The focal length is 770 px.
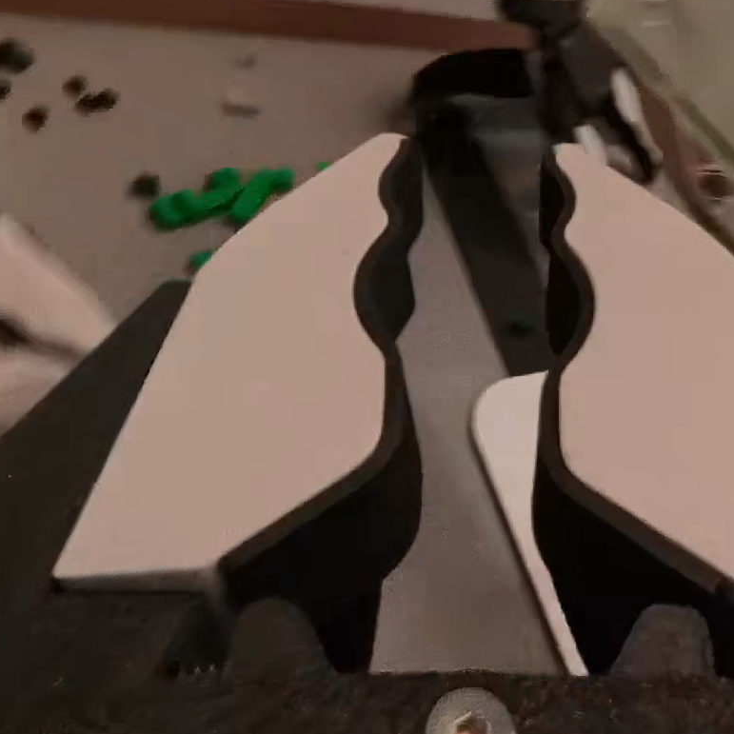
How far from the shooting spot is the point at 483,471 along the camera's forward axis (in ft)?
1.170

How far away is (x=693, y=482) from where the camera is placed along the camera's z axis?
0.070 meters

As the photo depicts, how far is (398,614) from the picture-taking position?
0.316 meters

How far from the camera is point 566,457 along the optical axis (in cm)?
7.4

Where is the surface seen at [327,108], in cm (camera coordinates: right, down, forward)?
(-2.2, -16.7, 47.1)

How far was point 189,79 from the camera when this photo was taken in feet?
1.501

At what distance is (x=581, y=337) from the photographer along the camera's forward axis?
0.280 feet

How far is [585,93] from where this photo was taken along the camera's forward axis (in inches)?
15.67

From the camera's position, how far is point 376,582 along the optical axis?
0.270 feet

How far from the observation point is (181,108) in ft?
1.447

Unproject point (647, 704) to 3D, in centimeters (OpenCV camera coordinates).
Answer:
(1.9, 2.2, 5.4)

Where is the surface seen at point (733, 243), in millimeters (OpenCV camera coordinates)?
(123, -41, 237)
